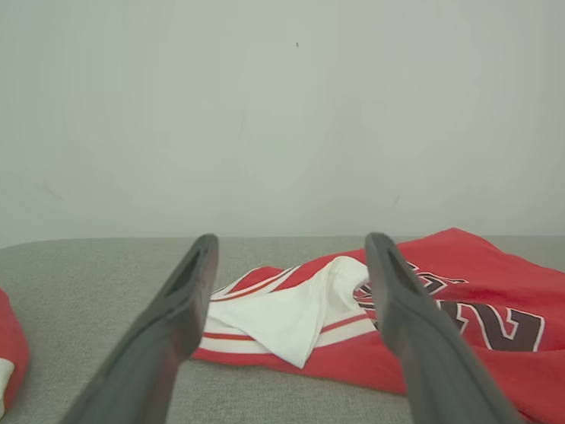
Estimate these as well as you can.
Question: What's the range from the camera to the spot at pixel (297, 383)?
[A] 258 millimeters
[B] 472 millimeters
[C] 141 millimeters
[D] 862 millimeters
Answer: [A] 258 millimeters

Question: At what distance from the camera does the spot at pixel (60, 273) appear?
[A] 407 millimeters
[B] 230 millimeters
Answer: [A] 407 millimeters

Question: distance from camera to the spot at pixel (4, 381)?
[A] 216 millimeters
[B] 389 millimeters
[C] 120 millimeters
Answer: [A] 216 millimeters

Question: please estimate depth for the spot at pixel (277, 148)
[A] 398 millimeters
[B] 255 millimeters
[C] 619 millimeters
[D] 164 millimeters
Answer: [C] 619 millimeters

Question: Tell me how far into the scene the spot at pixel (217, 52) sits, measured from the camera.
[A] 1185 millimeters
[B] 567 millimeters
Answer: [B] 567 millimeters

